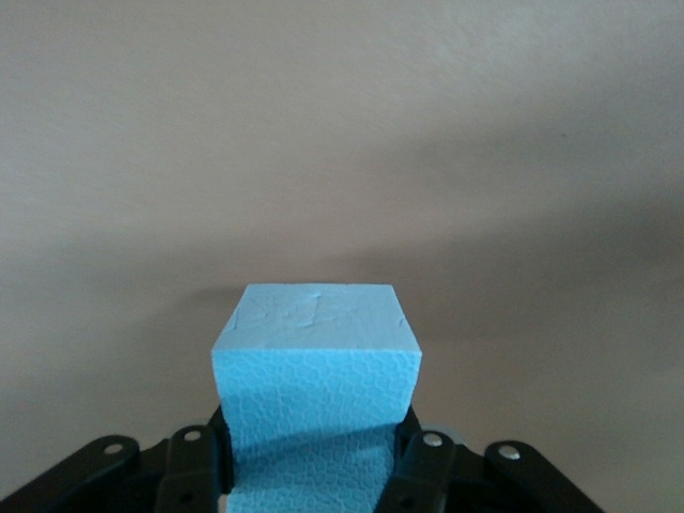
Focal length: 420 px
Between pixel [648, 462] and pixel [652, 222], the lens is nearest to pixel [652, 222].
Depth-wise, pixel [481, 162] exceeds the blue block at [314, 374] by 100 millimeters.
From the lens, pixel [587, 217] is about 240 millimeters away.
Pixel [499, 236] appears at a camera distance of 235 millimeters.
The estimated depth of pixel [198, 439] from the camera is 114 millimeters.
